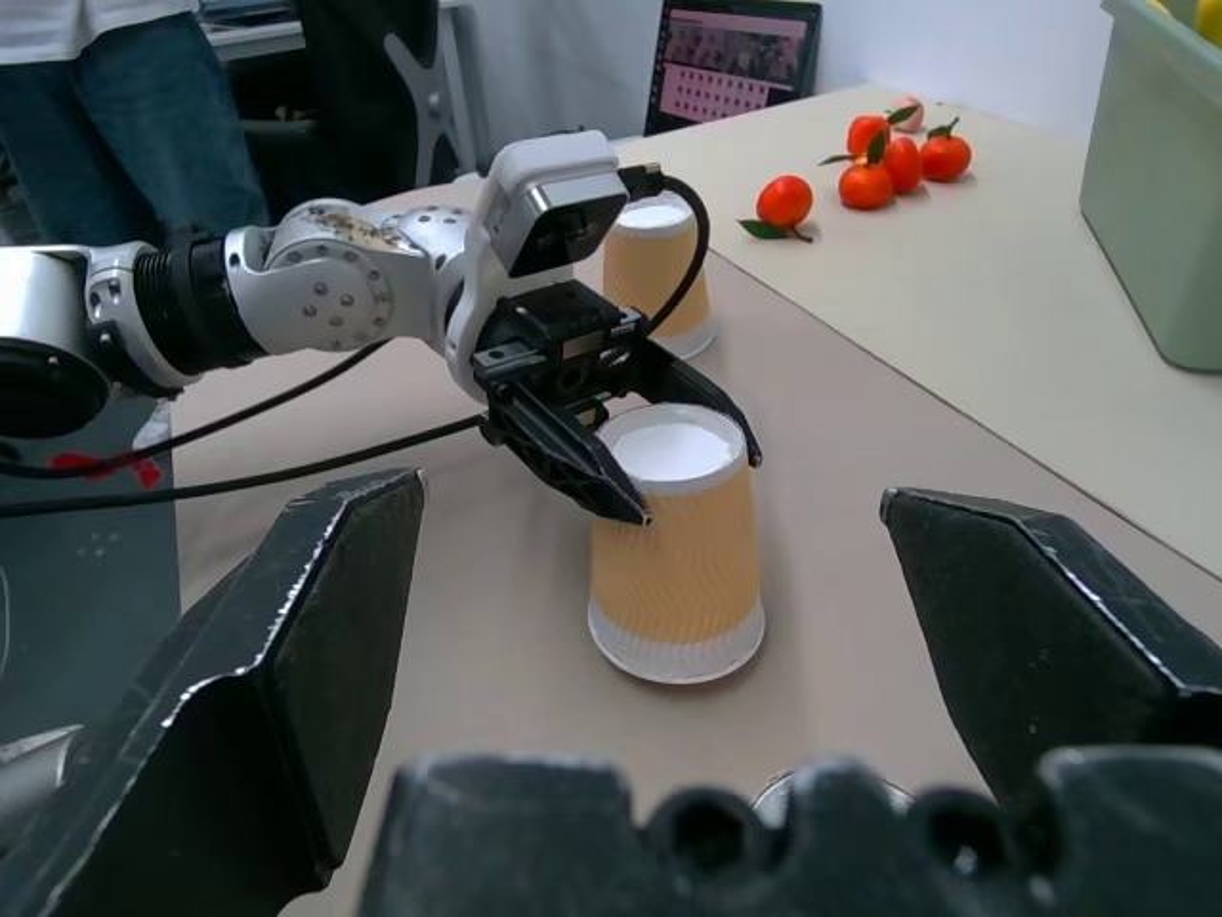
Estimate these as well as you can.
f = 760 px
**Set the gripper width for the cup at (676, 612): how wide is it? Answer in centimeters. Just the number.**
6.1

